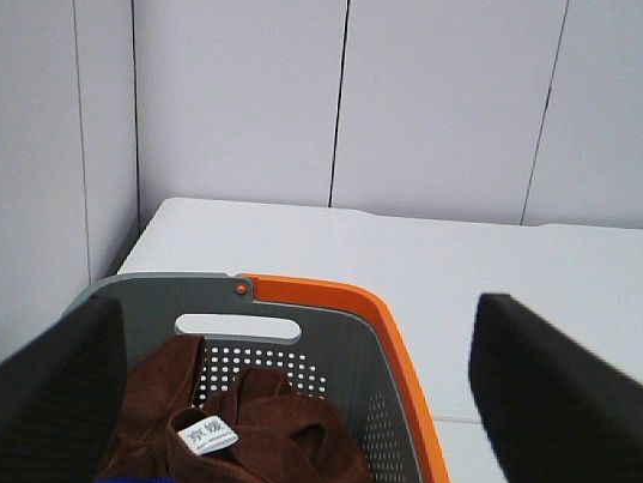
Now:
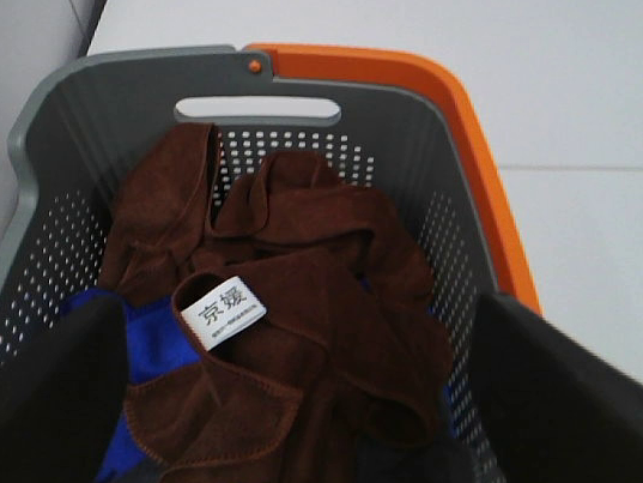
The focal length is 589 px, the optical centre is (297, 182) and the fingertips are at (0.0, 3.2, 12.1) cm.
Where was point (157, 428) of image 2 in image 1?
out of view
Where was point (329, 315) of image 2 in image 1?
[284, 472]
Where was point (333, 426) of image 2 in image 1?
out of view
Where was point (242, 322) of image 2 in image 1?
[219, 442]
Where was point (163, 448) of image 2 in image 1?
out of view
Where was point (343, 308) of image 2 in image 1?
[296, 473]
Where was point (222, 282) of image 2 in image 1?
[205, 417]
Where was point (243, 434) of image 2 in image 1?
out of view
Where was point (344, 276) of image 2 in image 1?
[298, 453]
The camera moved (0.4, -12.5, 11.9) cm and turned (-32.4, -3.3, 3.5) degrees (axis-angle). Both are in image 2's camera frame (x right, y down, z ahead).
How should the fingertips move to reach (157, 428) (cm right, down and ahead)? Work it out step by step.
Match in image 1: out of view, so can't triangulate
Depth: about 31.4 cm
Right of the camera = (x - centre x) * depth / focal length = (157 - 297) * 31.4 / 589 = -7.5 cm
Down from the camera = (y - centre y) * depth / focal length = (428 - 182) * 31.4 / 589 = 13.1 cm
From the fingertips = (right, down, depth) - fingertips = (-7.5, 13.1, 31.4) - (0.0, 3.2, 12.1) = (-7.5, 9.9, 19.3) cm
If I closed now, would that point be between the fingertips? no
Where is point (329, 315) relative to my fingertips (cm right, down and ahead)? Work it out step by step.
Match in image 1: (284, 472)
Lens distortion: small
Without the rotation = (284, 472) rotated by (32.4, 3.3, -3.5) degrees = (325, 118)
Disparity in y = 118 - 315 = -197 px
Pixels from centre = 118 - 182 = -64 px
Depth = (focal length * move down - pixels from centre * move ahead) / disparity = (589 * (-12.5) - (-64) * 11.9) / (-197) = (-7362.5 - (-761.6)) / (-197) = -6600.9 / (-197) = 33.5 cm
Right of the camera = (x - centre x) * depth / focal length = (329 - 297) * 33.5 / 589 = 1.8 cm
Down from the camera = (y - centre y) * depth / focal length = (315 - 182) * 33.5 / 589 = 7.6 cm
From the fingertips = (right, down, depth) - fingertips = (1.8, 7.6, 33.5) - (0.0, 3.2, 12.1) = (1.8, 4.4, 21.4) cm
If I closed now, would that point be between the fingertips? no
